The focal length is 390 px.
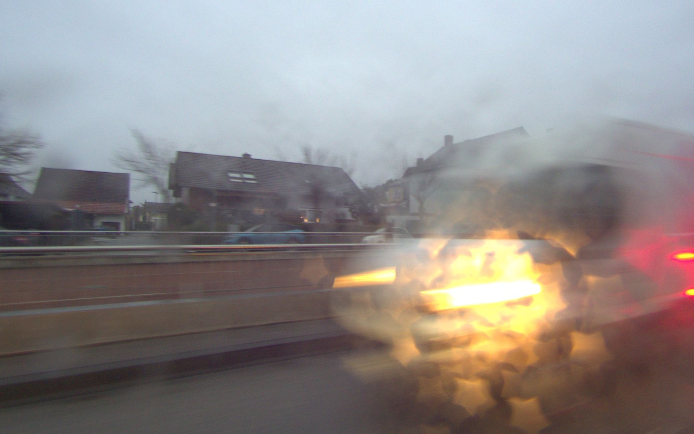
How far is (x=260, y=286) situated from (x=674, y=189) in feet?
39.4

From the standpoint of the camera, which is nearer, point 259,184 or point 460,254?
point 460,254

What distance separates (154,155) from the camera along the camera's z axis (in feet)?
45.2

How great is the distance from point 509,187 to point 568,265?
7.08ft

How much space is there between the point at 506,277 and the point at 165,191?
13.5 meters

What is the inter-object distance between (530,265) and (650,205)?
183 centimetres

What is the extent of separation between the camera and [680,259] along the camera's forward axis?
395 cm

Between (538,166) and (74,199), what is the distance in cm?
6268

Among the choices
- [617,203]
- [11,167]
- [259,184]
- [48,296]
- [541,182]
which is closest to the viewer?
[617,203]

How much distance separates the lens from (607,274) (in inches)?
132

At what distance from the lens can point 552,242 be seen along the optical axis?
3.28 metres

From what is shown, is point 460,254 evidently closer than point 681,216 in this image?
Yes

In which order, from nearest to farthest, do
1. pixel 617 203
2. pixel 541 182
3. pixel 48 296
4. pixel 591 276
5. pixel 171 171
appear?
pixel 591 276 → pixel 617 203 → pixel 541 182 → pixel 48 296 → pixel 171 171

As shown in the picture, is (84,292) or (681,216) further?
(84,292)

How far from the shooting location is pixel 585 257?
3213mm

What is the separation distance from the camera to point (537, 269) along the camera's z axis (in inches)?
124

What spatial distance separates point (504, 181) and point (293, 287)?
10.9 meters

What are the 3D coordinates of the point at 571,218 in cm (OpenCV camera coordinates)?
(204, 1, 355)

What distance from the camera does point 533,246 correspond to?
3.28 m

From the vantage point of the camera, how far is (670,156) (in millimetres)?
4150

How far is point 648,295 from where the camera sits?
3.61 metres

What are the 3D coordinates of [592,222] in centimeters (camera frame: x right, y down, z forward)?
(210, 4, 335)

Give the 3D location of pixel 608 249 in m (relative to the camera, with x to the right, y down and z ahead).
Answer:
(2.25, 0.27, 3.34)
